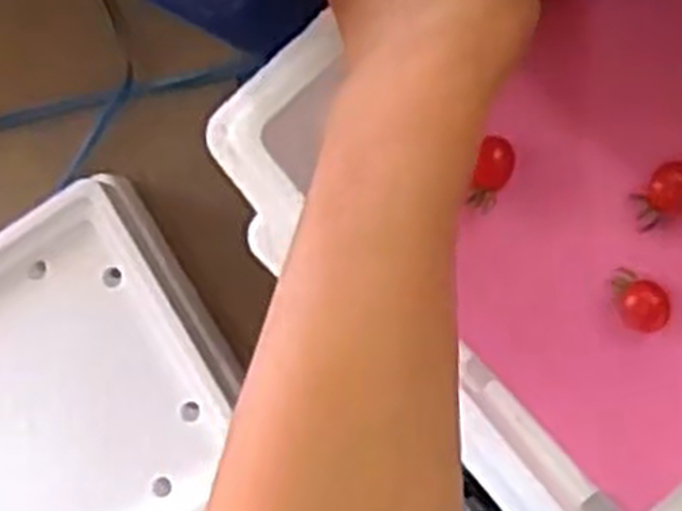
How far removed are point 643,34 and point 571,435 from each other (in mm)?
197

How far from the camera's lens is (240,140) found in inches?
20.05

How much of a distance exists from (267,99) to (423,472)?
0.778ft

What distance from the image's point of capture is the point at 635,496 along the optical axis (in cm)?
49.5

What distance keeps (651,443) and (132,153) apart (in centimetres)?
52.3

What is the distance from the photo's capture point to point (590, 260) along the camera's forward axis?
50.5cm

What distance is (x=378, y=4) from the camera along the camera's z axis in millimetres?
398

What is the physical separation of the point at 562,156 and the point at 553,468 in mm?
152

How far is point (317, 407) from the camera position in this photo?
312mm

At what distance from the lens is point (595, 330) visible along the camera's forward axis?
0.504 m

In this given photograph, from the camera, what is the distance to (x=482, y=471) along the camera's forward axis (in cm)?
47.3

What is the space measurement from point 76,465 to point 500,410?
1.423 feet

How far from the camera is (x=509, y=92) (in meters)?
0.508

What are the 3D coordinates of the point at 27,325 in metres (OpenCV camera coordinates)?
(-0.239, 0.055, 0.841)

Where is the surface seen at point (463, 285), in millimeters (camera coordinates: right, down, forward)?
(61, 15, 514)

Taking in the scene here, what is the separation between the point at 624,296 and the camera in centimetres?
48.5

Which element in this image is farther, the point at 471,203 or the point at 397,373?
the point at 471,203

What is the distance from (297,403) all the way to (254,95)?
8.88 inches

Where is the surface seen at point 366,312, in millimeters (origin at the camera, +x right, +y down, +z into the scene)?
(8, 18, 325)

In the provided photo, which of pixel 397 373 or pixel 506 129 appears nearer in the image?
pixel 397 373
